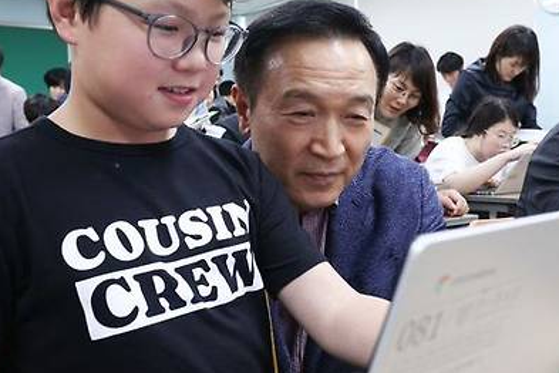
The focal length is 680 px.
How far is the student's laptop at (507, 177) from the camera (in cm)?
297.7
